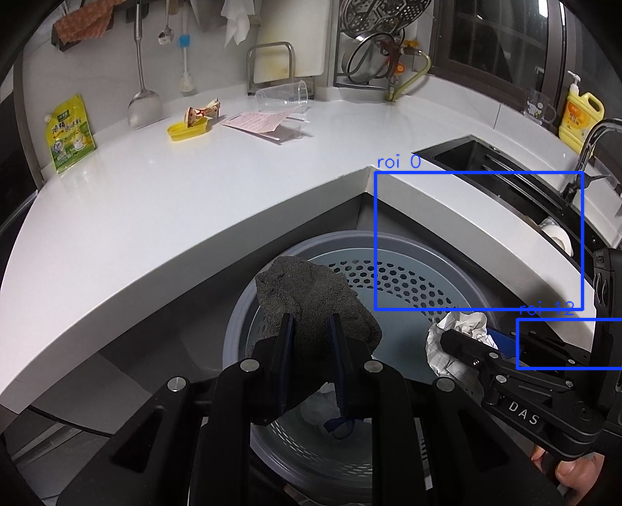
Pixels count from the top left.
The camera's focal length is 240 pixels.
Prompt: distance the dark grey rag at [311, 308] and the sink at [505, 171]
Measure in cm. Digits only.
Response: 64.7

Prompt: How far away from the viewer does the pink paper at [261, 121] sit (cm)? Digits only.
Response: 30.8

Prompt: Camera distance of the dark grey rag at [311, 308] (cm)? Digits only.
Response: 11.9

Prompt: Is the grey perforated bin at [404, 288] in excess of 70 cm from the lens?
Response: No

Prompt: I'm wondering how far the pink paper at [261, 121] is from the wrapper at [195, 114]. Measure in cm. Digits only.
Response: 11.8

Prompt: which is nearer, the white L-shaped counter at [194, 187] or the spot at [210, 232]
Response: spot at [210, 232]

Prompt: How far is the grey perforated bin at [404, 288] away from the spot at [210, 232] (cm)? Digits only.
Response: 24.3

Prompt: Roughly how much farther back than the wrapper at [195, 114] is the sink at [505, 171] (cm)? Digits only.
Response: 12.9

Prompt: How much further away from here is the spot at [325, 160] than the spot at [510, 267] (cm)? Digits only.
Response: 7.2

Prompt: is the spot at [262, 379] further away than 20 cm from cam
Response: No

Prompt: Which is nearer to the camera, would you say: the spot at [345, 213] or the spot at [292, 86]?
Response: spot at [345, 213]

